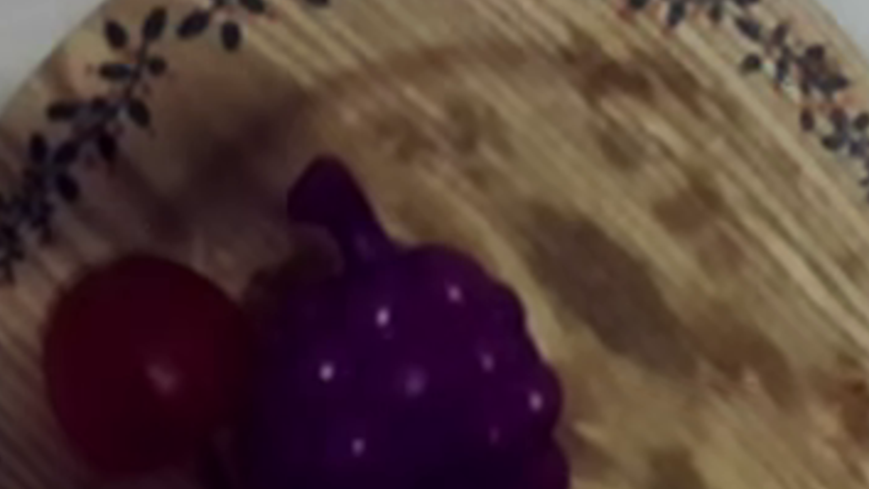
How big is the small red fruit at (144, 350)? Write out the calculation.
True span ~ 4.8 cm
Edge pixels: (115, 261), (182, 461)
Span in pixels = sqrt((182 - 115)**2 + (461 - 261)**2) = 211 px
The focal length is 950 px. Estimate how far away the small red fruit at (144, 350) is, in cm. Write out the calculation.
Depth = focal length * true span / span in pixels = 950 * 4.8 / 211 = 21.6 cm
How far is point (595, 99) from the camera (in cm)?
25.4
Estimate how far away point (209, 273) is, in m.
0.23
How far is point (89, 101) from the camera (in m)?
0.22
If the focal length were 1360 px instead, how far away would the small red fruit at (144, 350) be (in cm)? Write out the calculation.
Depth = focal length * true span / span in pixels = 1360 * 4.8 / 211 = 30.9 cm
